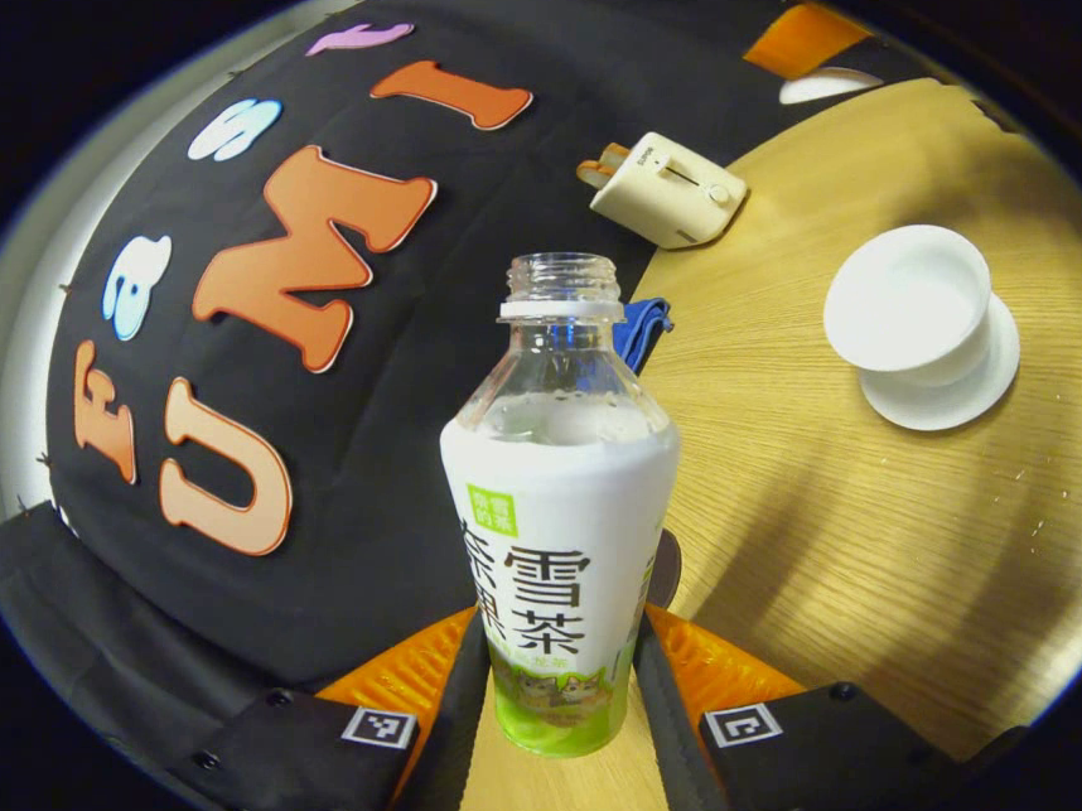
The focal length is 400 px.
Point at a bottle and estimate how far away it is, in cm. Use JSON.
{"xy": [559, 443], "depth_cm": 7.8}
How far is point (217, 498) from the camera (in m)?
0.502
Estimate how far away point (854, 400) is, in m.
0.167
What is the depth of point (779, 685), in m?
0.077
